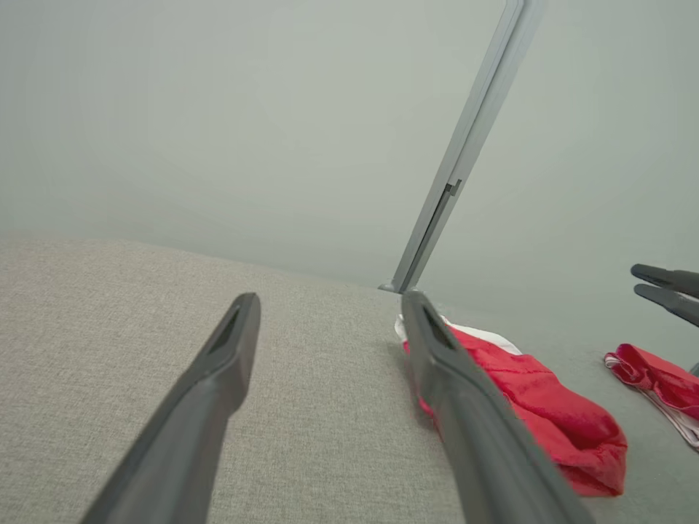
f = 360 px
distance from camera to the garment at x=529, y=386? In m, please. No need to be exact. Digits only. 0.32
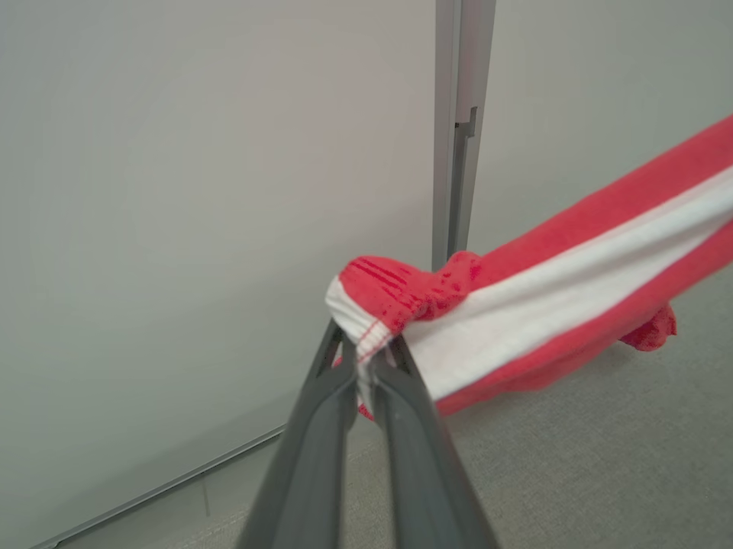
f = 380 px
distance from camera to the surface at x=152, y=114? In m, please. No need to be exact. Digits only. 0.26
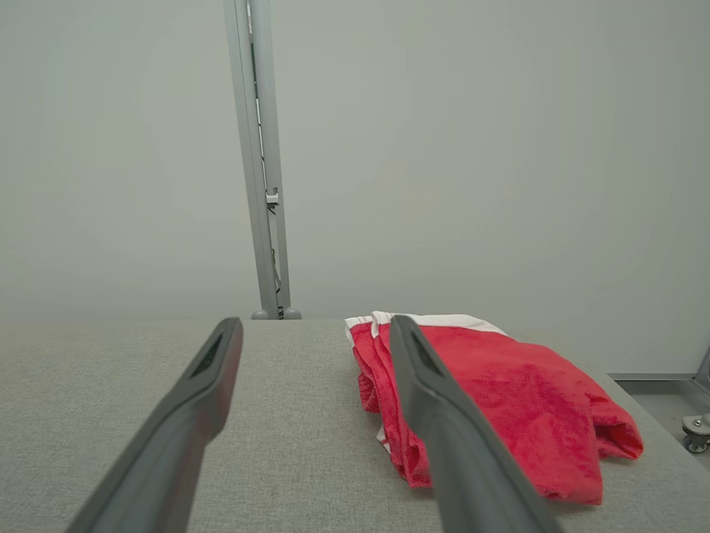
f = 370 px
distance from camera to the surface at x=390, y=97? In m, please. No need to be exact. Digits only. 0.64
